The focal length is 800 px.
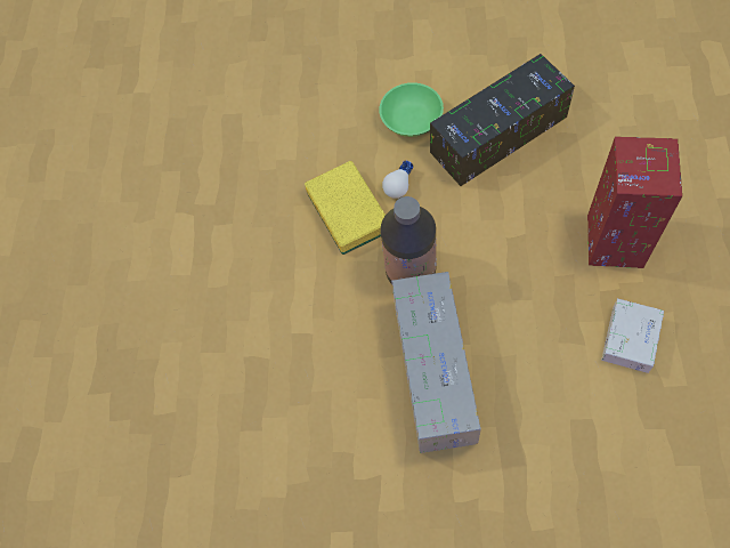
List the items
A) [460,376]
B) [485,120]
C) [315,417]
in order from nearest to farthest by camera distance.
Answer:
[460,376]
[315,417]
[485,120]

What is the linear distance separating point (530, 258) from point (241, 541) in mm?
506

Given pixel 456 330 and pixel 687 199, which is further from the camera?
pixel 687 199

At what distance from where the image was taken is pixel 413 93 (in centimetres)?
116.5

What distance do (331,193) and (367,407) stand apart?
29.6cm

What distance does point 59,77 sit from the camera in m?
1.251

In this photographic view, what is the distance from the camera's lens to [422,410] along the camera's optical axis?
0.906 m

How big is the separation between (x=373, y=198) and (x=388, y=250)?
0.459 feet

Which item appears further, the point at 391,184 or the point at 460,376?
the point at 391,184

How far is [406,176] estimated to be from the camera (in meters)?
1.094

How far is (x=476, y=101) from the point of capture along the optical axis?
3.545 ft

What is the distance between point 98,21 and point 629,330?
0.947m

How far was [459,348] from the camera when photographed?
3.066 ft

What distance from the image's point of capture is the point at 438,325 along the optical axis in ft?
3.112

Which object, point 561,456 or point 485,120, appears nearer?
point 561,456

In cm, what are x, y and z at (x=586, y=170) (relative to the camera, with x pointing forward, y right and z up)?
(110.4, 30.6, 14.2)

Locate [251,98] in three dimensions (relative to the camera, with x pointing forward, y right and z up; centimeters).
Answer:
(120.3, -17.1, 26.3)

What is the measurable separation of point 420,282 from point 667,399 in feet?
1.075

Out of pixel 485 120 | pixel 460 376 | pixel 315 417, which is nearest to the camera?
pixel 460 376

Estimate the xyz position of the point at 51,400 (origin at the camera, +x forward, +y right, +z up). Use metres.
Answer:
(1.022, -0.400, -0.161)

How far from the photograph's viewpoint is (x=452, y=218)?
3.572 ft

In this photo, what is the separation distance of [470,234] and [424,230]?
0.508 ft

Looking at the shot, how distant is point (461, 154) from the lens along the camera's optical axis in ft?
3.431
